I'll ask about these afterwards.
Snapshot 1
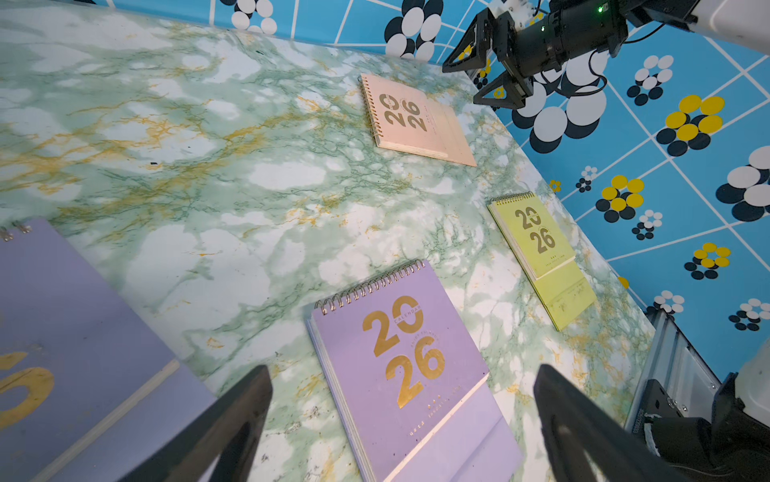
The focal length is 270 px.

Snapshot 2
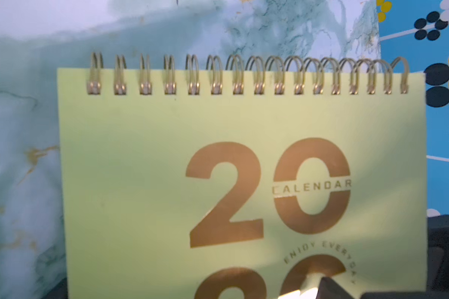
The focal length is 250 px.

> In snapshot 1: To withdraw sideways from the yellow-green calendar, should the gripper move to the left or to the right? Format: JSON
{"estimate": "left"}
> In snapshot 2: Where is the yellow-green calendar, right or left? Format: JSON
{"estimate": "left"}
